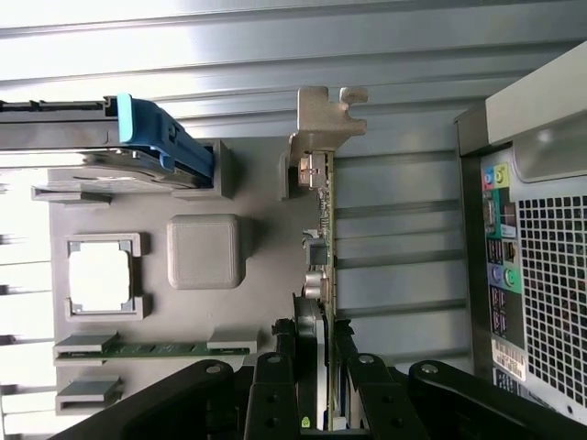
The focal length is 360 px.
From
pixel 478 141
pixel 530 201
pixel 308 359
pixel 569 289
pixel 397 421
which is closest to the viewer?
pixel 397 421

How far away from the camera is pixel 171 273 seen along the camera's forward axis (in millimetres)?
139

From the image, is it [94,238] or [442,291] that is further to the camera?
[442,291]

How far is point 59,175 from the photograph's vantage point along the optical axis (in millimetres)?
158

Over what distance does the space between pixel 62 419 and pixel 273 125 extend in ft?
0.958

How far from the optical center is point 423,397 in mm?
98

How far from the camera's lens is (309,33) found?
0.281m

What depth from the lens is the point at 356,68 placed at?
28.2 cm

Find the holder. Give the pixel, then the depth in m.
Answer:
[223,171], 0.244 m

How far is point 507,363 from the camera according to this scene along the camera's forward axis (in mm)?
253

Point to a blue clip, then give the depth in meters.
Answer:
(160,137), 0.134 meters

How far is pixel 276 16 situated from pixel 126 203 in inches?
7.37

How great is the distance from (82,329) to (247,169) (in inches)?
6.98

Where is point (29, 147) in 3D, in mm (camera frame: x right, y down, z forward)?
(-94, -28, 128)

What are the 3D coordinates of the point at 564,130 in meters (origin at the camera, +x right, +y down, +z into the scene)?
(0.143, -0.050, 0.188)

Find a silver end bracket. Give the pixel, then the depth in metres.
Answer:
[323, 115], 0.124 metres

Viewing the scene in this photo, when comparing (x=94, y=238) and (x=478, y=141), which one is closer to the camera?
(x=478, y=141)

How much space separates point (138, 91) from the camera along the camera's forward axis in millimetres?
282

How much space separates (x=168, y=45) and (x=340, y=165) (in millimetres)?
165

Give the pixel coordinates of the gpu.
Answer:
(324,238)

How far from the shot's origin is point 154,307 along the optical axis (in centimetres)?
27.8
